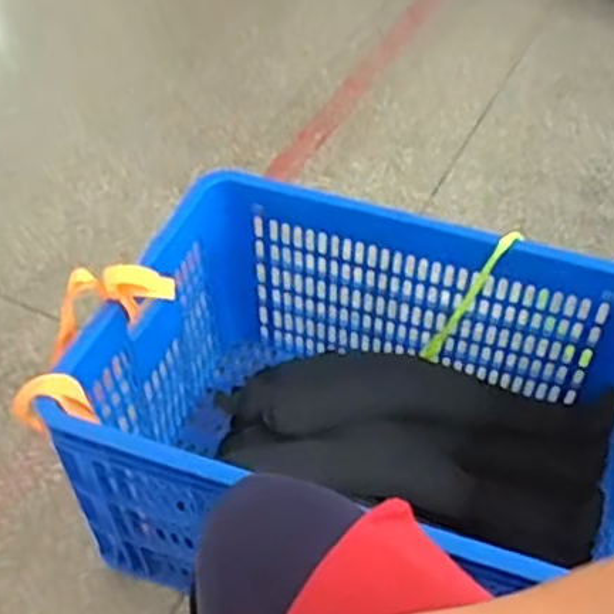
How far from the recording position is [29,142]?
5.044 ft

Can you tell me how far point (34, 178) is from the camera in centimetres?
145.8

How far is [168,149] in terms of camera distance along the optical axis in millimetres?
1522

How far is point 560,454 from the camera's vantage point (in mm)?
955

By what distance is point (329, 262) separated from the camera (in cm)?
103.4

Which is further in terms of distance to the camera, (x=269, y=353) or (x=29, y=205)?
(x=29, y=205)

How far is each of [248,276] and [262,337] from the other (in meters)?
0.11

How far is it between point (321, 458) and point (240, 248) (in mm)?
311

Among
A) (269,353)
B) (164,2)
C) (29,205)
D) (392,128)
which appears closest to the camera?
(269,353)

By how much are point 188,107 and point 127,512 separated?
1.00 m

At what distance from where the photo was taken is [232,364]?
1178mm

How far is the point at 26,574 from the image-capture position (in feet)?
3.13

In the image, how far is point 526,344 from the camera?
39.56 inches

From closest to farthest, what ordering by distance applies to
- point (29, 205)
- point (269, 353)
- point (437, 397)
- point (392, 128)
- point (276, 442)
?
point (276, 442)
point (437, 397)
point (269, 353)
point (29, 205)
point (392, 128)

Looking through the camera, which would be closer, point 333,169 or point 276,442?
point 276,442

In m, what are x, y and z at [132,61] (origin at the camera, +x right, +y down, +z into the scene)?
(-0.373, -0.527, 1.754)

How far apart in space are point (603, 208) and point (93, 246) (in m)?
0.90

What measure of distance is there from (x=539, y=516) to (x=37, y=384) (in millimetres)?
560

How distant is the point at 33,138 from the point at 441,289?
92.7 centimetres

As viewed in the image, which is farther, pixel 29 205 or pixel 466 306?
pixel 29 205

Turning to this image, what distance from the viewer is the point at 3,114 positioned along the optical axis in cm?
162.7

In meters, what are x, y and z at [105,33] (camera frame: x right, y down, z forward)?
(-0.454, -0.619, 1.854)

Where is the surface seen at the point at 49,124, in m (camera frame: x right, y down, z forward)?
(-0.494, -0.350, 1.571)
